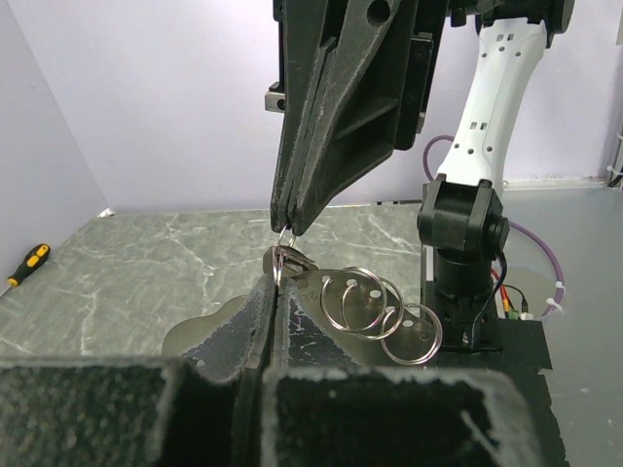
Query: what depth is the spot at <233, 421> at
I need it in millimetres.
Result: Around 48 mm.
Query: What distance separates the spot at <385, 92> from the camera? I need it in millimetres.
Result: Estimated at 180 mm.
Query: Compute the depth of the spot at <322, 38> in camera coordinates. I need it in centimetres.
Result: Roughly 15.0 cm.
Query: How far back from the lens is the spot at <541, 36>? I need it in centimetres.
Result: Looks like 43.6 cm.
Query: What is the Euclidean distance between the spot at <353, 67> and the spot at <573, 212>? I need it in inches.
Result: Roughly 24.2 in in a straight line.
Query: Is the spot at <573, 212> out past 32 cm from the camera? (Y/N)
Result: Y
